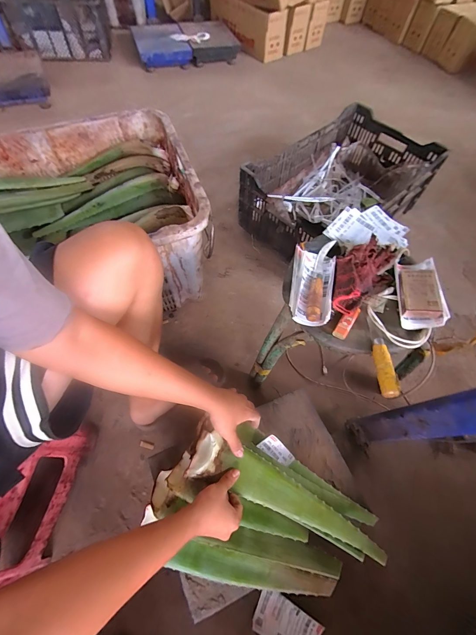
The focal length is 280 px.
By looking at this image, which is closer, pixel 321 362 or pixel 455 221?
pixel 321 362

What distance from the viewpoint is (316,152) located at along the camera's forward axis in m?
1.125

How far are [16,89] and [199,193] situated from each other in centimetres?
168.3

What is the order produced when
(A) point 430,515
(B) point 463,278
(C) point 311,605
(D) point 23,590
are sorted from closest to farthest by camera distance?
(D) point 23,590 < (C) point 311,605 < (A) point 430,515 < (B) point 463,278

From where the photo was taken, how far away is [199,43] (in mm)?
1769

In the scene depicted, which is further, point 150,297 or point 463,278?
point 463,278

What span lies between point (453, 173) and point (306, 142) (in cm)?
80.4

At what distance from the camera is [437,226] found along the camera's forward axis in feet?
3.788

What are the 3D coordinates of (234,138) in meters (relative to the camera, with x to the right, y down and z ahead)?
(-0.022, -0.914, 1.473)

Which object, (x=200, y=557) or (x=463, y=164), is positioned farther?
(x=463, y=164)

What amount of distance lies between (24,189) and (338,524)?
3.509ft

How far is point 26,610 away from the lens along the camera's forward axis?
254 millimetres

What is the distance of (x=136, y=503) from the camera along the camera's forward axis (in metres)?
0.653

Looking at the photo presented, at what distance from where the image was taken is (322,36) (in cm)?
201.5

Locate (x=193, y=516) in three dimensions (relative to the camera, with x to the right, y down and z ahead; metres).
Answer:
(-0.070, 0.310, 0.417)

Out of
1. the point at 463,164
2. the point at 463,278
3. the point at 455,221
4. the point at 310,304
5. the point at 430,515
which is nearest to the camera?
the point at 310,304

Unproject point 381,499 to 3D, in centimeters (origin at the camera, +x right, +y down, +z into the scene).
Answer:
(34.3, 43.7, 65.3)

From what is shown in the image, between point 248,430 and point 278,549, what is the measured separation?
0.218m

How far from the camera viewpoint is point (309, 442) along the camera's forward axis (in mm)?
628

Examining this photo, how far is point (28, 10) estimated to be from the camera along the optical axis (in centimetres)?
166.3

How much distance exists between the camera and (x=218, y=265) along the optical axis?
39.89 inches

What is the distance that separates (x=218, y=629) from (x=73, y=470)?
45.7cm

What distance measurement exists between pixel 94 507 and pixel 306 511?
502 mm
